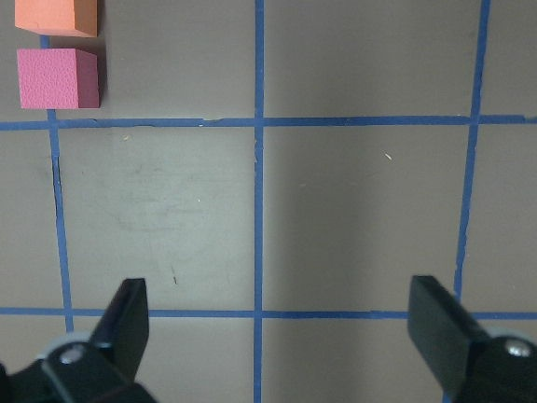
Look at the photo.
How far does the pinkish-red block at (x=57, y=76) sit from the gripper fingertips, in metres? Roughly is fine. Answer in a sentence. The gap between the jaw tips and the pinkish-red block at (x=57, y=76) is about 0.37m.
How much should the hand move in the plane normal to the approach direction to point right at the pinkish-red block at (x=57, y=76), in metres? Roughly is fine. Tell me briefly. It's 0.21m left and 0.08m up.
